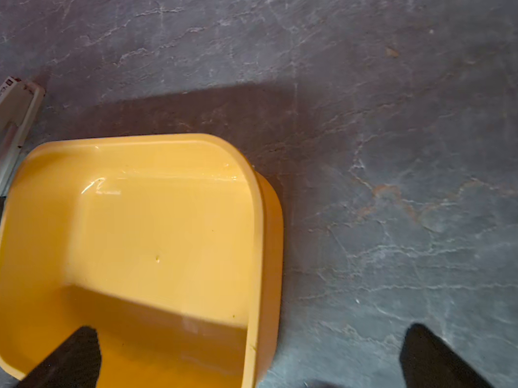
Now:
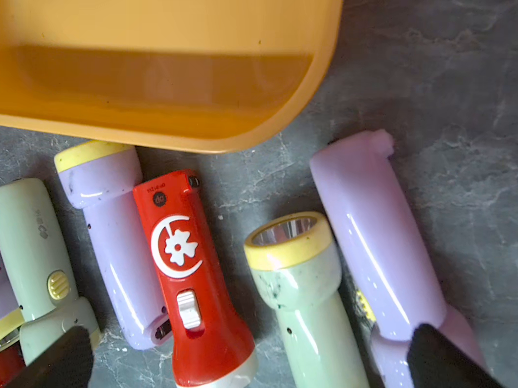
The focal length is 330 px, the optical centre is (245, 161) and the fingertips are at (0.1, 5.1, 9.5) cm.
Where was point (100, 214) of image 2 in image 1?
out of view
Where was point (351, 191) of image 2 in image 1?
out of view
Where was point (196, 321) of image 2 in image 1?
out of view
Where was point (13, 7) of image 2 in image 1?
[69, 256]
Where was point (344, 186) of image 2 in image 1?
out of view
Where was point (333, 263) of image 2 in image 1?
out of view
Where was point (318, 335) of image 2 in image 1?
out of view
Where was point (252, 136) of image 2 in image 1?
out of view
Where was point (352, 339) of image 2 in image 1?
out of view
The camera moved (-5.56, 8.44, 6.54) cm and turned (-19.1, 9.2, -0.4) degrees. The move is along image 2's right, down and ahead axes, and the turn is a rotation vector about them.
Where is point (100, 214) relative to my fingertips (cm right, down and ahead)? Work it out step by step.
In image 1: out of view, so can't triangulate
Depth ≈ 19.0 cm
Right of the camera ≈ -8.3 cm
Down from the camera ≈ 2.9 cm
Offset = (right, down, depth) - fingertips = (-8.3, 2.9, 19.0) - (0.1, 5.1, 9.5) = (-8.4, -2.2, 9.5) cm
If I closed now, would that point be between the fingertips? no
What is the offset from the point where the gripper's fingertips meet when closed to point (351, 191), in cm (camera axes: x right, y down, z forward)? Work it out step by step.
In image 1: out of view, so can't triangulate
Depth ≈ 15.1 cm
Right of the camera = (x - centre x) · depth / focal length = (351 - 245) · 15.1 / 330 = 4.9 cm
Down from the camera = (y - centre y) · depth / focal length = (191 - 161) · 15.1 / 330 = 1.4 cm
Offset = (right, down, depth) - fingertips = (4.9, 1.4, 15.1) - (0.1, 5.1, 9.5) = (4.8, -3.7, 5.6) cm
If I closed now, would that point be between the fingertips? no
